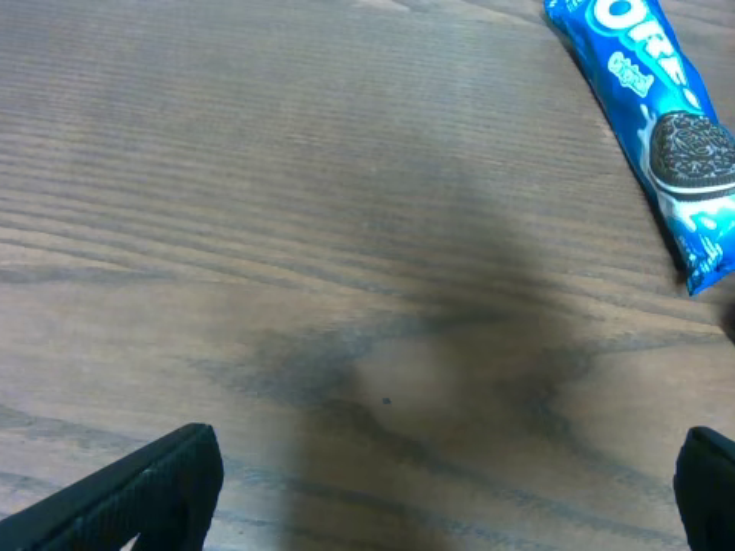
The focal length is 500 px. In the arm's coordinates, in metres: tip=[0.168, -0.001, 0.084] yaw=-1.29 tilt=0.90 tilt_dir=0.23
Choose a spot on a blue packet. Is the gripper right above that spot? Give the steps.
Blue packet: at (732, 222)
Going straight down, the gripper lands at: (424, 480)
Gap right in the image: about 0.120 m
Gap up in the image: about 0.094 m
Image right, in the arm's axes = (cos(yaw), sin(yaw)) = (cos(-1.29), sin(-1.29)) = (0.277, -0.961)
Image up, in the arm's axes = (-sin(yaw), cos(yaw)) = (0.961, 0.277)
Move = gap right * image right + gap up * image up = 0.120 * (0.277, -0.961) + 0.094 * (0.961, 0.277) = (0.124, -0.089) m
Goal = tip + move = (0.168, -0.001) + (0.124, -0.089) = (0.292, -0.090) m
Distance to move = sqrt(0.124^2 + (-0.089)^2) = 0.153 m
Lined up (within 0.02 m)? 0.153 >= 0.02, so no
